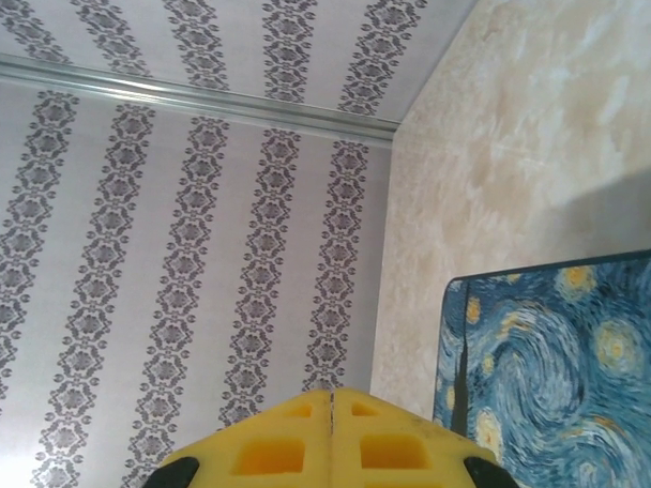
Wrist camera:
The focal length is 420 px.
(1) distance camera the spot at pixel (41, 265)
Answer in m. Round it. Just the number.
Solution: 0.71
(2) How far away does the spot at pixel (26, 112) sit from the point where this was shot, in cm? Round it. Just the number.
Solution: 75
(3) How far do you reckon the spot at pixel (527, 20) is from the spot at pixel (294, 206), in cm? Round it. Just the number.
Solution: 51
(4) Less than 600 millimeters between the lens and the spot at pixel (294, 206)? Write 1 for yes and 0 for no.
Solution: 0
